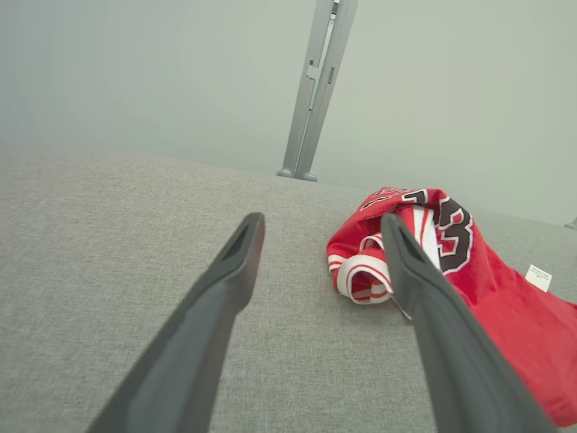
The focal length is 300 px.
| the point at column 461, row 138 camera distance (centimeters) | 71.8 |
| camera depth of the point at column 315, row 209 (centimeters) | 36.7 |
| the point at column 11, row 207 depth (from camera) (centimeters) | 27.5 |
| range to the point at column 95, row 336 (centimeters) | 19.4 |
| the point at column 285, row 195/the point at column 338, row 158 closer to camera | point at column 285, row 195 |
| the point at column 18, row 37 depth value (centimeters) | 57.9 |
